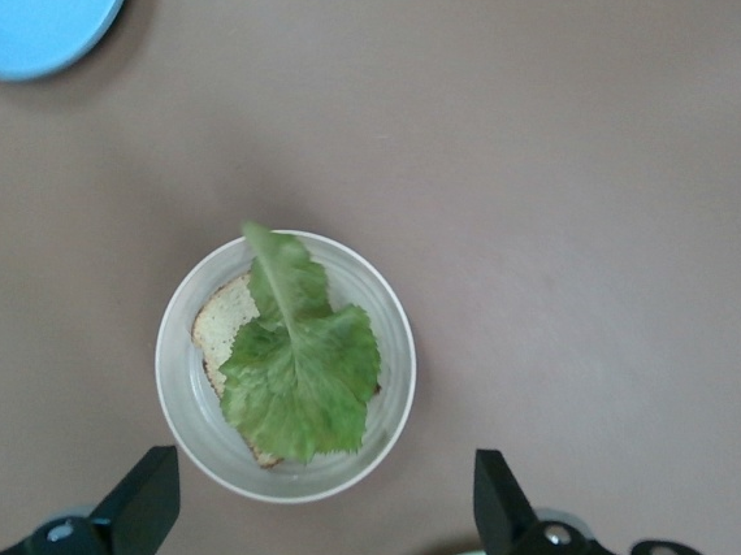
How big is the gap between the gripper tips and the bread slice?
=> Around 9.5 inches, I'd say.
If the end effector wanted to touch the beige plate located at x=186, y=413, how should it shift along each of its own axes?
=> It's 4.9 inches to the left, 2.7 inches down and 8.5 inches forward.
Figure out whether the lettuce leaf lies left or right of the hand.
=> Left, that's it.
